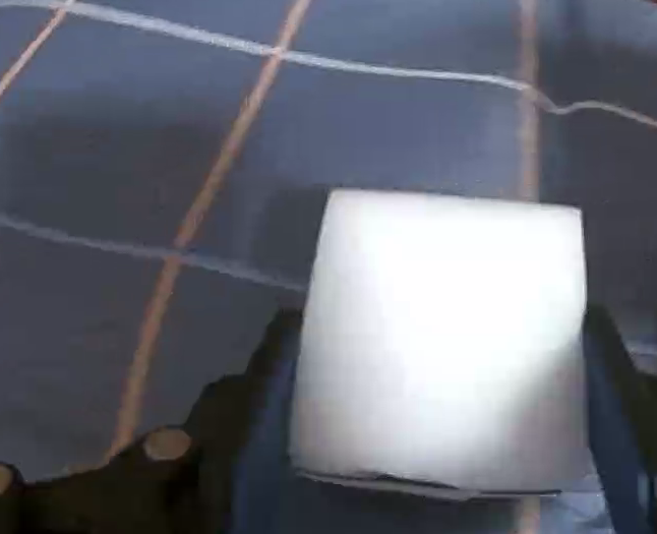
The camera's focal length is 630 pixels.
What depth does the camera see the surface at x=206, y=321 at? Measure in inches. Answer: 5.9in.
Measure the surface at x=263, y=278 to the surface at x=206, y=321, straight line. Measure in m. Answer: 0.019m.
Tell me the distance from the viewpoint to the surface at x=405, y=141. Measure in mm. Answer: 187mm.
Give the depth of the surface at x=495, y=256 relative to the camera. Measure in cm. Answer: 11.5cm.
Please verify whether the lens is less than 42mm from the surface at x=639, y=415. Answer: Nope.
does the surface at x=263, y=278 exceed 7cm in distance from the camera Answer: Yep.
